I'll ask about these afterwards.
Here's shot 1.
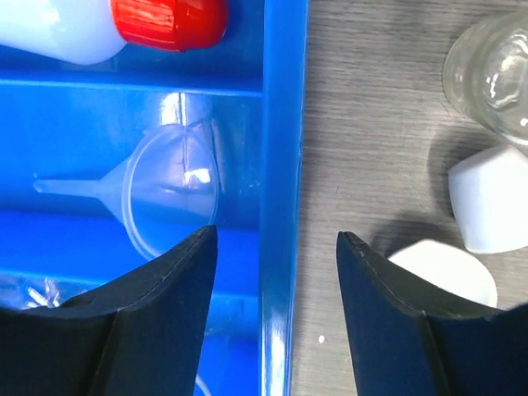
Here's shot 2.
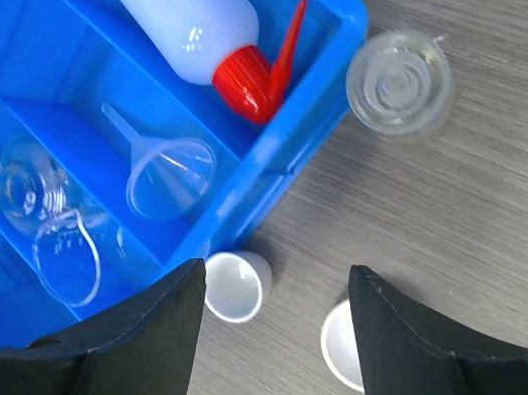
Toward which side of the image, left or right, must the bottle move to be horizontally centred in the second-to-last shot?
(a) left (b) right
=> a
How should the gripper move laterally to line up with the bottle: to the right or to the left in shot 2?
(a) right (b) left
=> b
